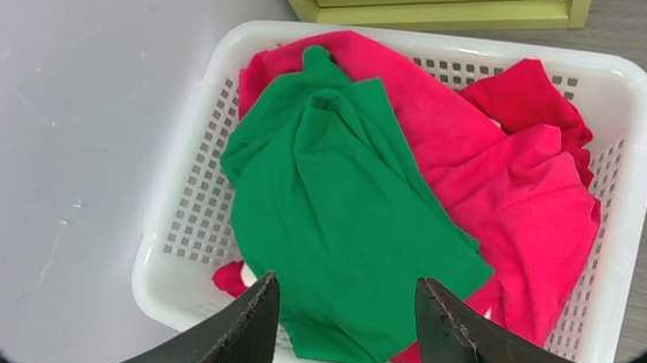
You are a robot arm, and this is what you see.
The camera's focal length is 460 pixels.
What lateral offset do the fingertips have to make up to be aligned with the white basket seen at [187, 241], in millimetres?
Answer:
Left: 147 millimetres.
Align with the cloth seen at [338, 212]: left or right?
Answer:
Left.
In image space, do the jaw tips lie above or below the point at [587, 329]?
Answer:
Above.
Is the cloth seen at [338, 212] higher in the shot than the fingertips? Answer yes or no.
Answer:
Yes.
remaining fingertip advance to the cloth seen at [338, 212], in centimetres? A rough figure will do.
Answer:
14 centimetres.
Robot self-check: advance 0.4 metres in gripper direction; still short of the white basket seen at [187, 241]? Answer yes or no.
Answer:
No.
